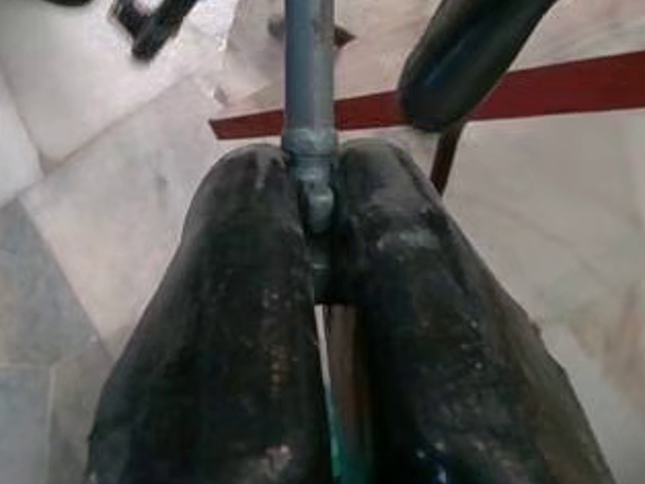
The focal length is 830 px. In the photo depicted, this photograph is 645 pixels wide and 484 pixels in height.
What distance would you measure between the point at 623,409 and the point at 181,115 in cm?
64.5

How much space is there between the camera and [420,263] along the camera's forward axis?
2.77 inches

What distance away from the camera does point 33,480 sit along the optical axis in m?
0.818

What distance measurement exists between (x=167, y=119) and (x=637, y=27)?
681 millimetres

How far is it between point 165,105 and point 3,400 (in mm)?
332

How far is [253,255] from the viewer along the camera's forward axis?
70mm

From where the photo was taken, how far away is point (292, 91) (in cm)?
9.6

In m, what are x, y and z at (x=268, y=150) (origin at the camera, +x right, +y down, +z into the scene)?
(-0.006, -0.010, 0.091)

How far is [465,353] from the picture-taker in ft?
0.206

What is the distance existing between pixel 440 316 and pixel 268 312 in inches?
0.52

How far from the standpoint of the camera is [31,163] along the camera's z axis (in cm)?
80.4

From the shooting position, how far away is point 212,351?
0.201 ft

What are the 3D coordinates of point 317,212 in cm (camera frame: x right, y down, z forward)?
(-0.1, -0.3, 8.9)

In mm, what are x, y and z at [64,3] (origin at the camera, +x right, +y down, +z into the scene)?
(-262, -242, 806)

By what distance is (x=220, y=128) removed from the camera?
0.597 m

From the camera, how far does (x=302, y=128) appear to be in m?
0.093

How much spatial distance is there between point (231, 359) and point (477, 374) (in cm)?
1.8
